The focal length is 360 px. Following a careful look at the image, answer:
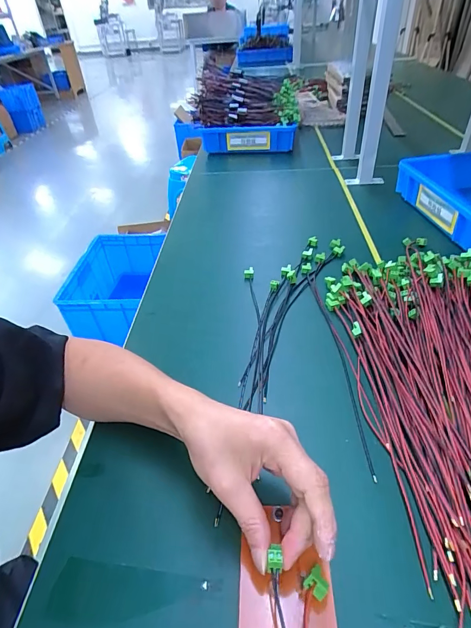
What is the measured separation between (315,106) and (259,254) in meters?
0.952

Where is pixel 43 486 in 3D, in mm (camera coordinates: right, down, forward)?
(-539, 485, 1024)

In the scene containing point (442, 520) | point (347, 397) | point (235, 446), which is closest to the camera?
point (235, 446)

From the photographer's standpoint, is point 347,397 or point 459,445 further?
point 347,397

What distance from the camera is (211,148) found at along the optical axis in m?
1.102

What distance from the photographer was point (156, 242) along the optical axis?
1280 millimetres

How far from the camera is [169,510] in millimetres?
342

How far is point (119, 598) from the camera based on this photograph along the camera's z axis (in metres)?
0.294

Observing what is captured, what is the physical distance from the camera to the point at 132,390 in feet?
1.195

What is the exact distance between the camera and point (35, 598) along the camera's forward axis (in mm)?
294

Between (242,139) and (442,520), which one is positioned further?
(242,139)

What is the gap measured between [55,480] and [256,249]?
35.96 inches

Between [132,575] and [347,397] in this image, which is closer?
[132,575]

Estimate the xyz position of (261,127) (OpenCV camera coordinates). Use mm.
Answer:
(74, -527, 1031)

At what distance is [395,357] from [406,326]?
2.58 inches

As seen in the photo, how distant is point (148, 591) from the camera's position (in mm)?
296

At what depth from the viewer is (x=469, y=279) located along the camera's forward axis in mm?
521

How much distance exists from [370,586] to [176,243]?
650mm

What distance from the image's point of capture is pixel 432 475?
13.61 inches

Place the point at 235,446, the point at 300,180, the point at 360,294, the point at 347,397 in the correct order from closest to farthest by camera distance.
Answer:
1. the point at 235,446
2. the point at 347,397
3. the point at 360,294
4. the point at 300,180

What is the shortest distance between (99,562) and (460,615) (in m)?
0.287

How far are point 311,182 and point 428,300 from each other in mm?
507

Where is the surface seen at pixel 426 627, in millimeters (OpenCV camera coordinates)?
(142, 232, 270)
